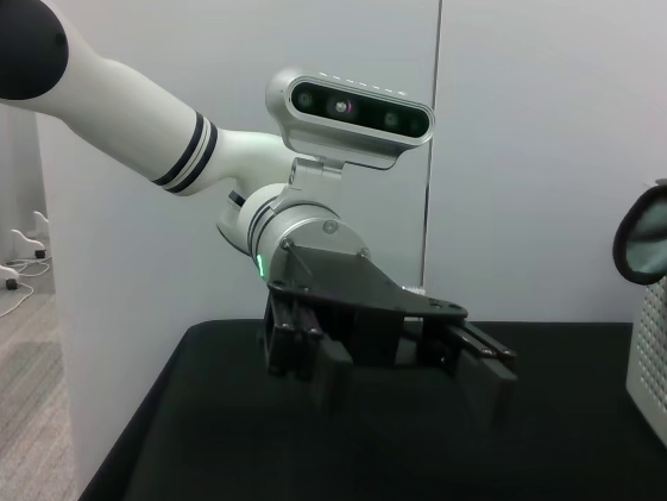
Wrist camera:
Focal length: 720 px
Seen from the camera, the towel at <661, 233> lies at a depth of 52 centimetres.
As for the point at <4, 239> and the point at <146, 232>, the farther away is the point at <4, 239>.
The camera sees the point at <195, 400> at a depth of 59 centimetres.
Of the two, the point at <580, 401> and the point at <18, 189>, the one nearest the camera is the point at <580, 401>.
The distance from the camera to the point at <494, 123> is 74 centimetres.
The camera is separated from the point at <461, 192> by 76 centimetres.
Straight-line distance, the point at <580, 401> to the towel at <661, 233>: 18 centimetres.
